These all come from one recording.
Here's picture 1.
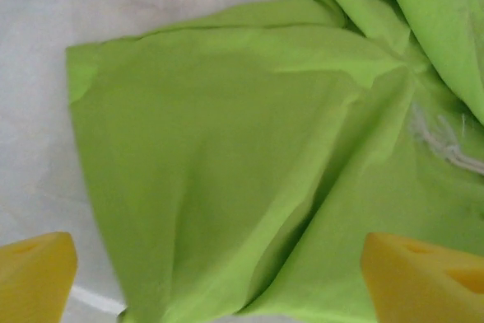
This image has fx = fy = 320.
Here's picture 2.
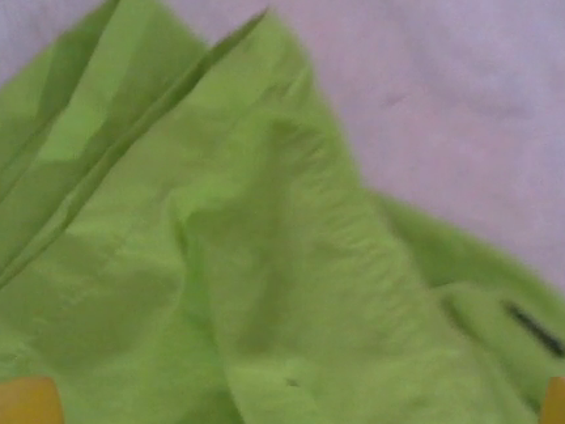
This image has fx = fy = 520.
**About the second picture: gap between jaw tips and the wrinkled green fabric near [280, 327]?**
82 mm

